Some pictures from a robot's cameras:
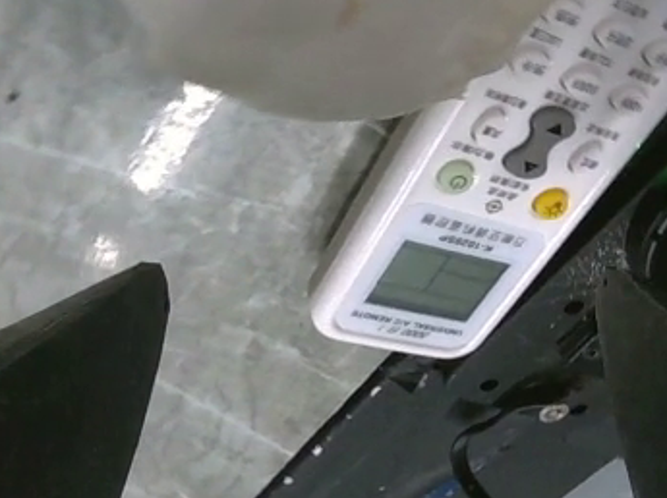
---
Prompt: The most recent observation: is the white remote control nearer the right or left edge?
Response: right

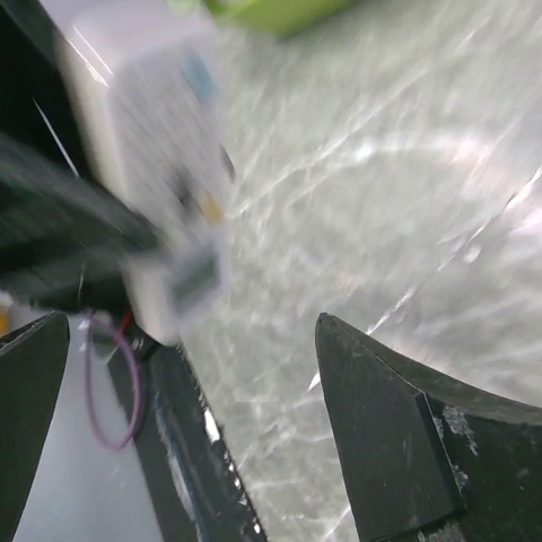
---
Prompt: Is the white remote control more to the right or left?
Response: left

